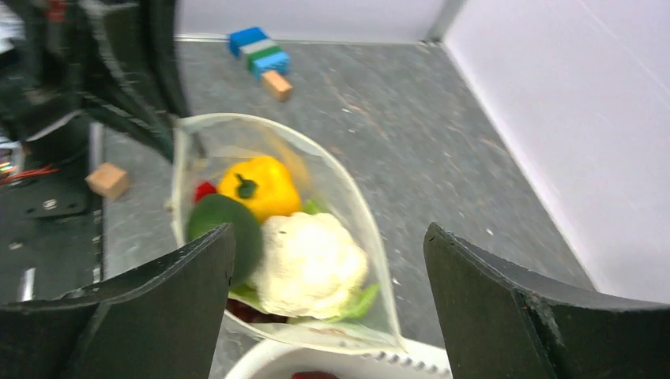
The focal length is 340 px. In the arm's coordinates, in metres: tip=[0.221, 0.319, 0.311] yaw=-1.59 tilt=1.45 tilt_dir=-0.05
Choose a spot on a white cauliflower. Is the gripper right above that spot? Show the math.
White cauliflower: pixel (308, 276)
Where the gripper would land: (282, 305)
Error right in the image ≈ 0.017 m
Error up in the image ≈ 0.019 m
Image right, in the arm's axes = (cos(yaw), sin(yaw)) = (cos(-1.59), sin(-1.59)) = (-0.019, -1.000)
Image up, in the arm's axes = (-sin(yaw), cos(yaw)) = (1.000, -0.019)
Move = error right × image right + error up × image up = 0.017 × (-0.019, -1.000) + 0.019 × (1.000, -0.019) = (0.019, -0.017) m
Goal = tip + move = (0.221, 0.319) + (0.019, -0.017) = (0.240, 0.302) m
Length of the move = √(0.019² + (-0.017)²) = 0.025 m
Lined up (within 0.02 m)? 0.025 ≥ 0.02, so no
